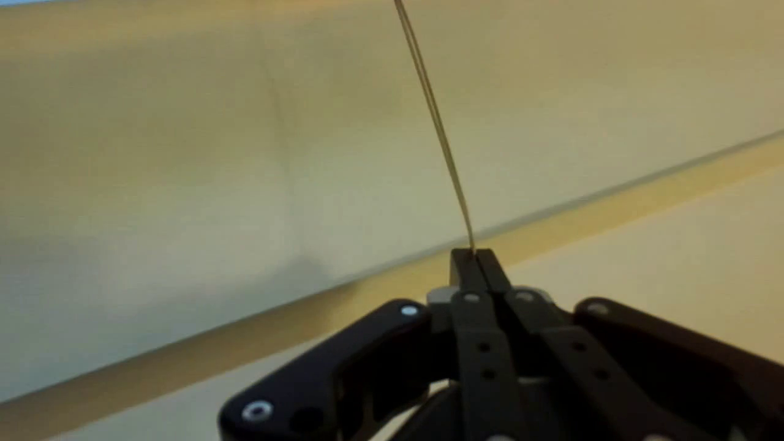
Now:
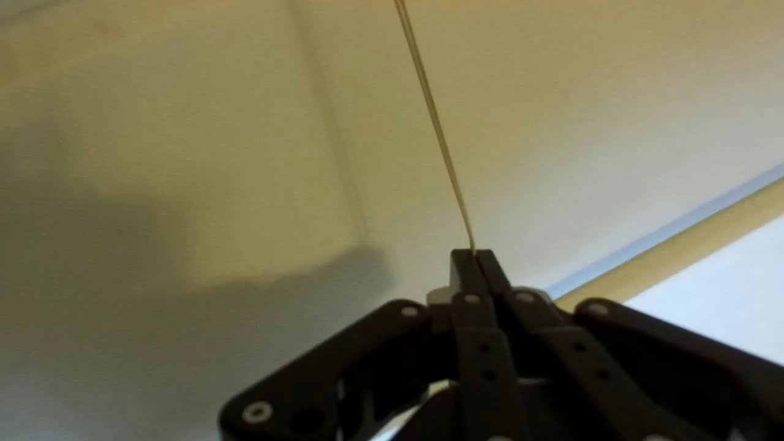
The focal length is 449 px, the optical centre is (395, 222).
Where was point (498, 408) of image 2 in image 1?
on the gripper
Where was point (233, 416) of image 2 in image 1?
on the gripper
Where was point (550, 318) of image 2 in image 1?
on the gripper
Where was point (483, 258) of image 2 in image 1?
on the gripper
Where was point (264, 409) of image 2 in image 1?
on the gripper
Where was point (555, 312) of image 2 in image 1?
on the gripper
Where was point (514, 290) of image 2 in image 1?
on the gripper
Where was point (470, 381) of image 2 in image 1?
on the gripper
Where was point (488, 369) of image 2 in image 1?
on the gripper
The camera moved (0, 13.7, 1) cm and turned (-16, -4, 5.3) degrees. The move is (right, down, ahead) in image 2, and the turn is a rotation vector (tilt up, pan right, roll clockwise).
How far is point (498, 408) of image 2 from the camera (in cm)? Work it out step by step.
Same point in image 1: it moves with the camera, so can't triangulate
Estimated depth ≈ 7.7 cm
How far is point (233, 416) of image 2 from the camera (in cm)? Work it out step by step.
Same point in image 1: it moves with the camera, so can't triangulate
Estimated depth ≈ 8.3 cm
